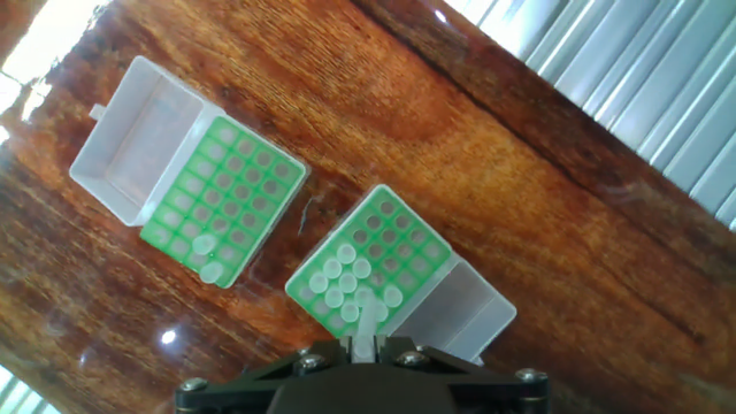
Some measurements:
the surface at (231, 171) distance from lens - 42.6cm
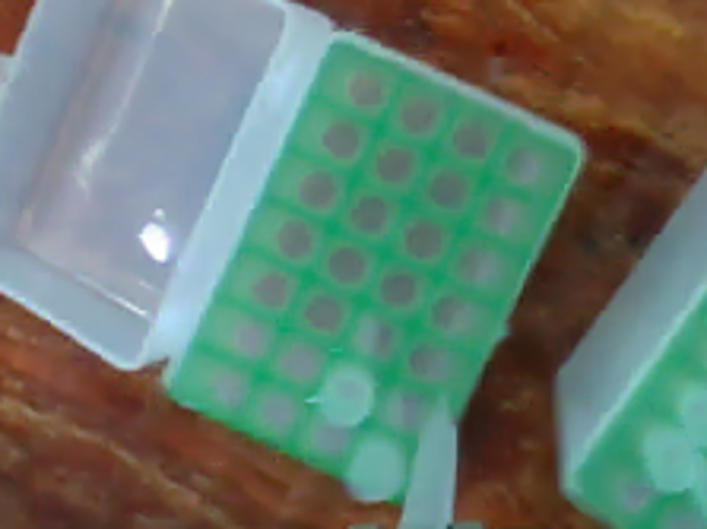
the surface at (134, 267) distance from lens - 54.3cm
